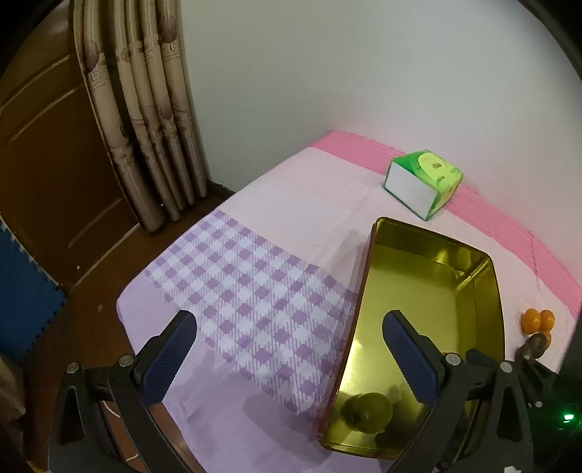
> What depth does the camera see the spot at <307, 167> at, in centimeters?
38.2 cm
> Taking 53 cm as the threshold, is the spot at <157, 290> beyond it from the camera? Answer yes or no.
No
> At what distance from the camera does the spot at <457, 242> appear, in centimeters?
21.6 cm
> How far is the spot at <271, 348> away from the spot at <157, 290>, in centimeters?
14.8 cm
